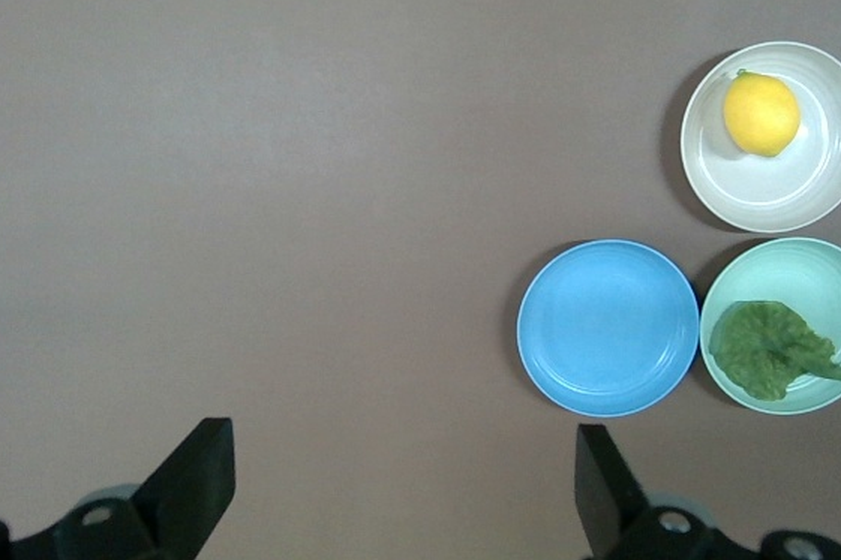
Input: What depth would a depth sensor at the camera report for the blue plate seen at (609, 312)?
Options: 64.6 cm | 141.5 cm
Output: 64.6 cm
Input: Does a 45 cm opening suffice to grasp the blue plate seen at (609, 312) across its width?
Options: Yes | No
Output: Yes
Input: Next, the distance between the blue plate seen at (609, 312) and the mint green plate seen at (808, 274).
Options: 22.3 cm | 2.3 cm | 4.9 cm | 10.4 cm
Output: 22.3 cm
